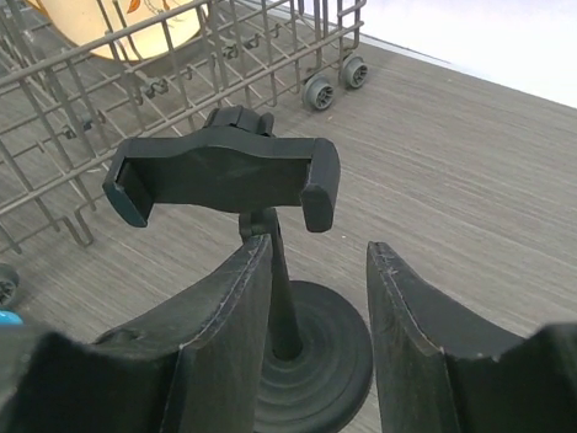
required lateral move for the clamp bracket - Left.
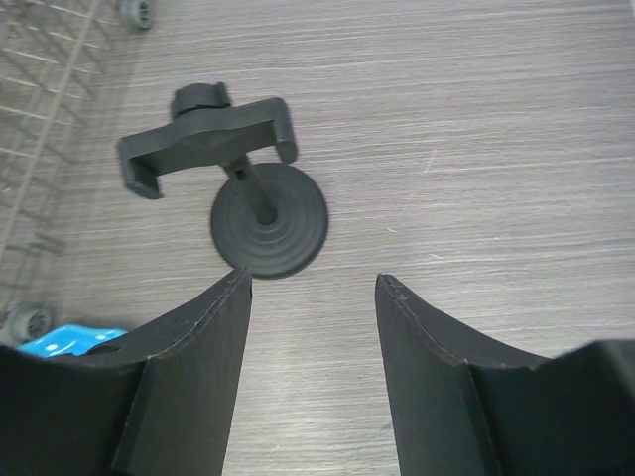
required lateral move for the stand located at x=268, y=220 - Left.
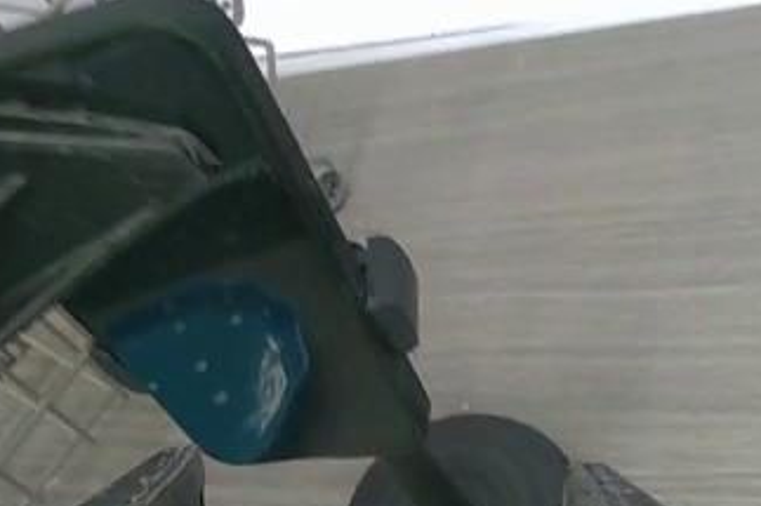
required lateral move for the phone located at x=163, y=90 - Left.
